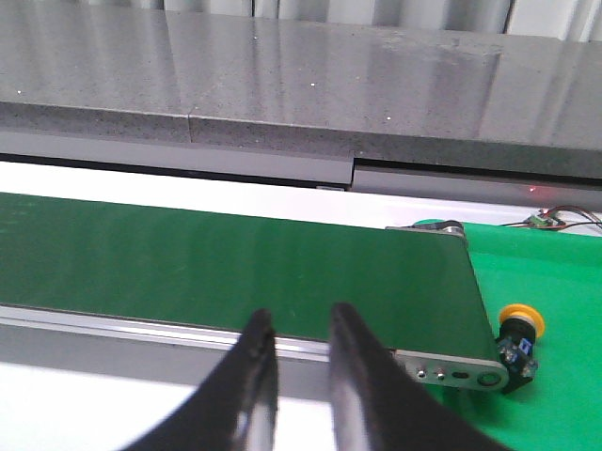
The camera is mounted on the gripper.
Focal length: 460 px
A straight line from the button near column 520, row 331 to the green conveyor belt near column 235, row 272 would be 24.8 cm long.
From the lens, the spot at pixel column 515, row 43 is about 98.3 cm away.
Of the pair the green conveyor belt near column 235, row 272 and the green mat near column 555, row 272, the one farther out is the green mat.
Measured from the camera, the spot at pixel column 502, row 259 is 52.8 cm away.
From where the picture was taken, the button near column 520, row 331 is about 39.8 cm away.
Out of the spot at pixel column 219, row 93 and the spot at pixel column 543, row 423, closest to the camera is the spot at pixel column 543, row 423.
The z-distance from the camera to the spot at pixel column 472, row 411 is 37.1 cm.
